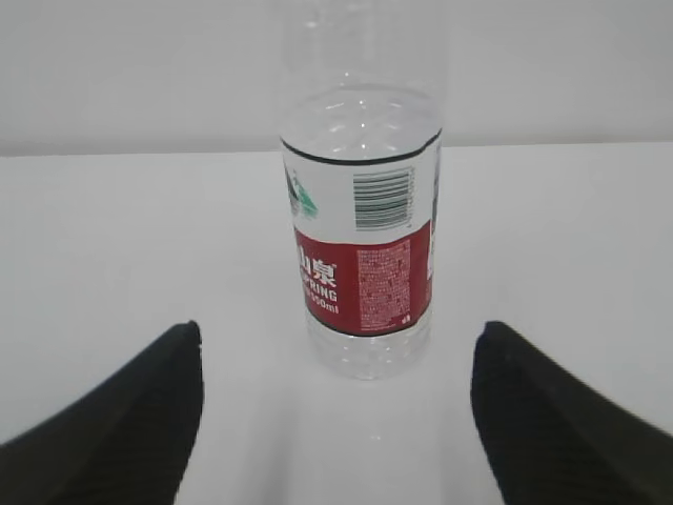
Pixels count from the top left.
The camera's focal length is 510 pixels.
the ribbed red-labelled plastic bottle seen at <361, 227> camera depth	19.7 cm
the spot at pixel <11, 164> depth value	45.8 cm
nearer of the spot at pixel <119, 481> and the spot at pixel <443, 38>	The spot at pixel <119, 481>
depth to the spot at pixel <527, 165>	40.7 cm
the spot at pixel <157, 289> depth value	31.9 cm
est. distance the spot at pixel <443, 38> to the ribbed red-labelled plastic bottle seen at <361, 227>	25.7 cm
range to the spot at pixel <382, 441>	23.0 cm
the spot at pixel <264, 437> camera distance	23.6 cm
